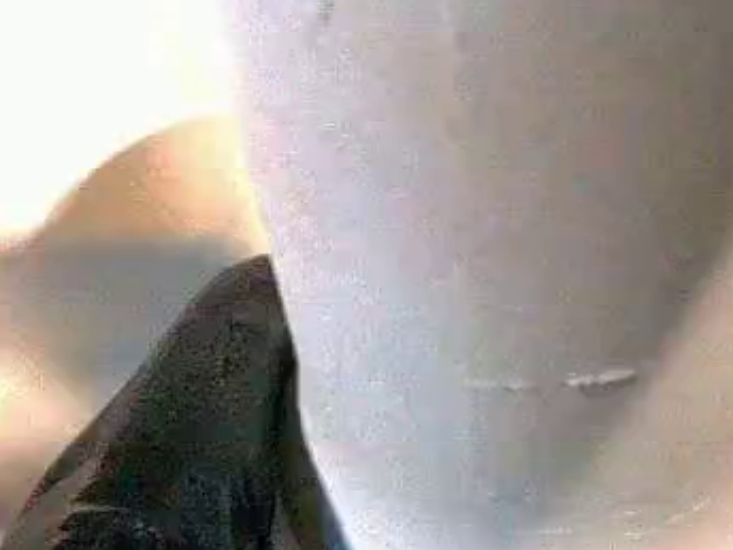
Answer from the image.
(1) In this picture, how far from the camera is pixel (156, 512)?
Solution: 6.7 centimetres.
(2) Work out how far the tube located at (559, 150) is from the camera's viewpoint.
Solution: 4.5 centimetres.
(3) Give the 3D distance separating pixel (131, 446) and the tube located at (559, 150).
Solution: 4.5 centimetres.
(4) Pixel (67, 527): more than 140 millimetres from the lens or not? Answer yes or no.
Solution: No.
